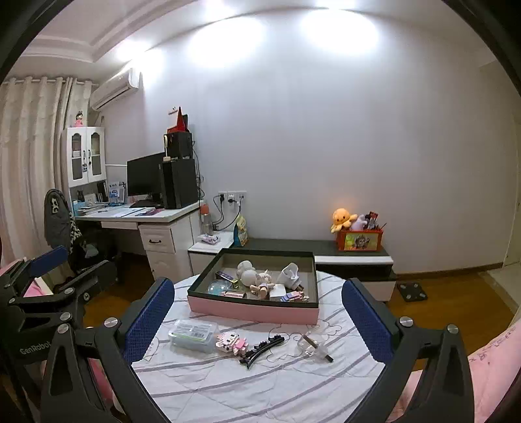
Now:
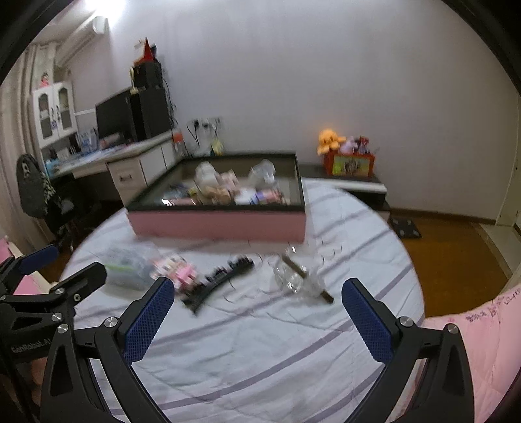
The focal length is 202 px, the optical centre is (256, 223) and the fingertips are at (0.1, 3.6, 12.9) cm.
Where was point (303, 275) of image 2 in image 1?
[315, 346]
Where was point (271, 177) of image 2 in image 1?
[295, 276]
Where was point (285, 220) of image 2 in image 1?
[304, 311]
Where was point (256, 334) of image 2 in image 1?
[286, 379]
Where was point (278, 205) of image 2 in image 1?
[301, 301]
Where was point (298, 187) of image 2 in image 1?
[314, 285]
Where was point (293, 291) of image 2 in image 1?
[308, 355]
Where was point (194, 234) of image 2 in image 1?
[241, 316]
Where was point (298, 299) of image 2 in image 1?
[311, 360]
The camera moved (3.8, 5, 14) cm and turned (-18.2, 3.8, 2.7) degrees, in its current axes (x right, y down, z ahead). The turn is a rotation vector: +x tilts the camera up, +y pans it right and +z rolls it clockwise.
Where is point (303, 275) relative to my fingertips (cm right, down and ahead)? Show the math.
Match in image 1: (315, 346)
Lens distortion: too large to triangulate
Depth ~ 19.5 cm
Right of the camera ~ 4.7 cm
Down from the camera ~ 5.3 cm
From the fingertips = (right, down, depth) - fingertips = (4.7, 5.3, 19.5) - (0.1, 3.6, 12.9) = (4.6, 1.7, 6.6) cm
Between the fingers? no
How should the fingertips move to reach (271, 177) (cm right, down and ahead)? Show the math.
Match in image 1: (295, 276)
Lens distortion: too large to triangulate
Depth ~ 34.2 cm
Right of the camera = (x - centre x) * depth / focal length = (271 - 256) * 34.2 / 202 = 2.5 cm
Down from the camera = (y - centre y) * depth / focal length = (177 - 223) * 34.2 / 202 = -7.8 cm
From the fingertips = (right, down, depth) - fingertips = (2.5, -7.8, 34.2) - (0.1, 3.6, 12.9) = (2.4, -11.4, 21.3) cm
Between the fingers? no
